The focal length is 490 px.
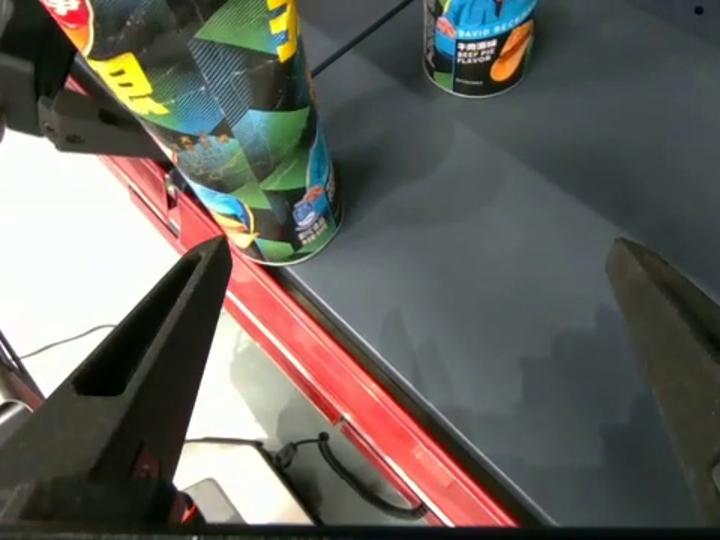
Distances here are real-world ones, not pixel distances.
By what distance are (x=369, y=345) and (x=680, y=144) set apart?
203 mm

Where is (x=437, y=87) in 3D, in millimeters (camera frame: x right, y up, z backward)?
(47, 111, -301)

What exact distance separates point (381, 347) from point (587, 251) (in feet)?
0.375

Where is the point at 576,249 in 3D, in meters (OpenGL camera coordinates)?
(0.110, 0.010, -0.246)

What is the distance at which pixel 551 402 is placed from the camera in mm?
217

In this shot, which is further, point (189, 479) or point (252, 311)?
point (189, 479)

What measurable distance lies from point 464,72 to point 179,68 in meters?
0.176

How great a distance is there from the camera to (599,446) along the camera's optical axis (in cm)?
20.8

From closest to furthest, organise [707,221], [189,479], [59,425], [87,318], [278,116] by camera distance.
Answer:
[59,425] → [278,116] → [707,221] → [189,479] → [87,318]

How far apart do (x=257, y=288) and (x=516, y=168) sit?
15.6 cm

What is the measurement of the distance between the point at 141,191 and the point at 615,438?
308 mm

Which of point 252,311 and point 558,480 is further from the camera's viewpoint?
point 252,311

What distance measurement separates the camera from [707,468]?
0.083 metres

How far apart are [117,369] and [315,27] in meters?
0.310

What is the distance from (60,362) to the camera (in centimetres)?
129.8

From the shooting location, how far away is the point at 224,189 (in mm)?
204

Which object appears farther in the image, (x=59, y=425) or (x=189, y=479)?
(x=189, y=479)

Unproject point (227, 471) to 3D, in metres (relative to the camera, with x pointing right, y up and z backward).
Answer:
(-0.246, -0.376, -0.928)

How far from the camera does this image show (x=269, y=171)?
0.198 m

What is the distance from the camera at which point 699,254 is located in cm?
23.7

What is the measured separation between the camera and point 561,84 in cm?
29.0

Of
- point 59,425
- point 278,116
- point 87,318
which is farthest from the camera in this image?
point 87,318

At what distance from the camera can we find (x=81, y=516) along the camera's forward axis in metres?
0.066
